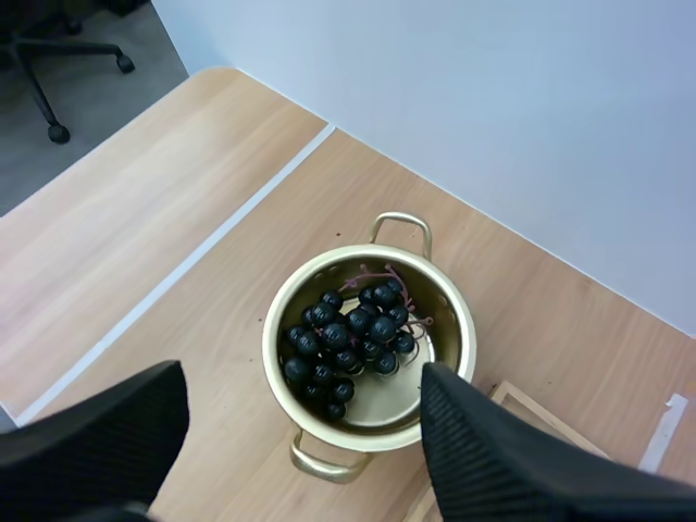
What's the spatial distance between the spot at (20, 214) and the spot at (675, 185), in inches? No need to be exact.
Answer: approx. 25 in
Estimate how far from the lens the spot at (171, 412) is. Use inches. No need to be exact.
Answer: approx. 4 in
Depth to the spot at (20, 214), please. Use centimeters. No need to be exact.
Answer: approx. 49 cm
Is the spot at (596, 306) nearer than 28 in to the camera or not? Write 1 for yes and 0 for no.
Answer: 1
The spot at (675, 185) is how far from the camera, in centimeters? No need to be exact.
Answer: approx. 29 cm
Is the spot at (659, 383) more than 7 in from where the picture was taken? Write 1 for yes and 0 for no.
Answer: 1
